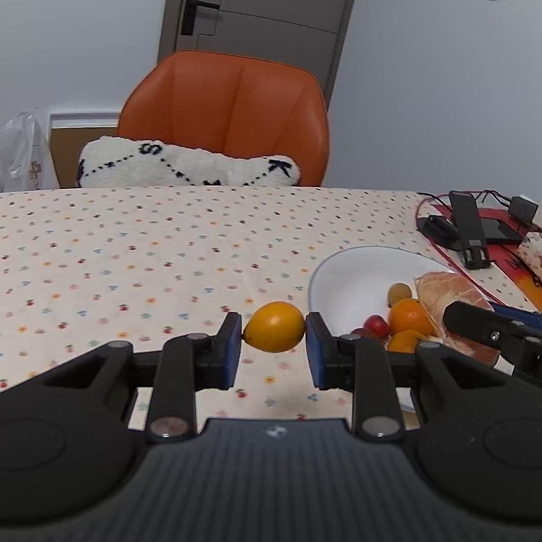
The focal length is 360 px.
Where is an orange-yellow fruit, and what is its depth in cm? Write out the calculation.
Pixel: (275, 328)
Edge pixels: (262, 350), (291, 304)
Size in the image = √((291 - 262)² + (350 - 304)²) = 54 px
Real size ≈ 2.4 cm
Distance from the camera = focal length × real size / size in the image = 360 × 2.4 / 54 = 16.0 cm
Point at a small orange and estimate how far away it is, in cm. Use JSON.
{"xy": [407, 314], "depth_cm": 29.6}
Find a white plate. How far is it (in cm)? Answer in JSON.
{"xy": [348, 286], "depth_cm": 34.4}
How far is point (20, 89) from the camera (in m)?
1.23
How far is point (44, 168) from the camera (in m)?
1.30
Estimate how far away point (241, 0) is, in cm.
138.1
